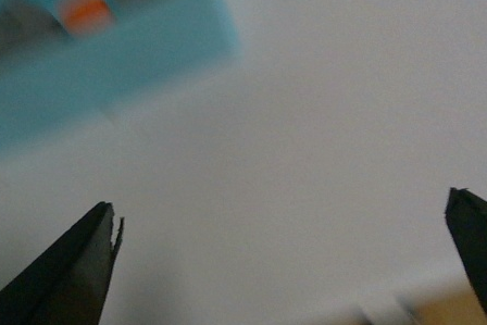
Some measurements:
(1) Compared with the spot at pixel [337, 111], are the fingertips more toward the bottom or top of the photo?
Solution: Bottom
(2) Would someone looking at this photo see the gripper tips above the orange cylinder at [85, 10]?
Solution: No
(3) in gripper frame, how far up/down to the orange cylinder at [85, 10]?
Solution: Down 5.4 cm
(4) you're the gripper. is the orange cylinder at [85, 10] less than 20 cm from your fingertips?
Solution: No
